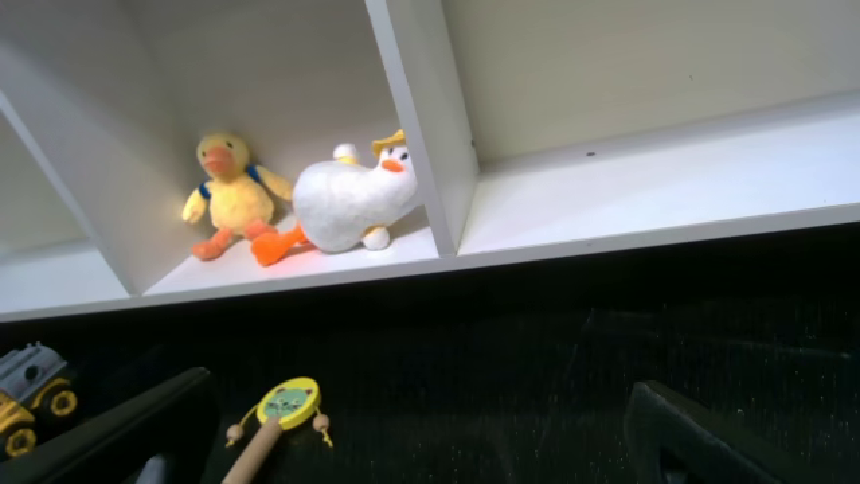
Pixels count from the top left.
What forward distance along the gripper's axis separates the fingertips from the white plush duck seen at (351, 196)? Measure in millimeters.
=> 205 millimeters
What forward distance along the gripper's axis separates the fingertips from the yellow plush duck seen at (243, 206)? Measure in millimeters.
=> 271 millimeters
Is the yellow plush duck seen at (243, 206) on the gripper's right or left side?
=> left
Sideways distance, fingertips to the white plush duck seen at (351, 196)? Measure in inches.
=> left 3 inches
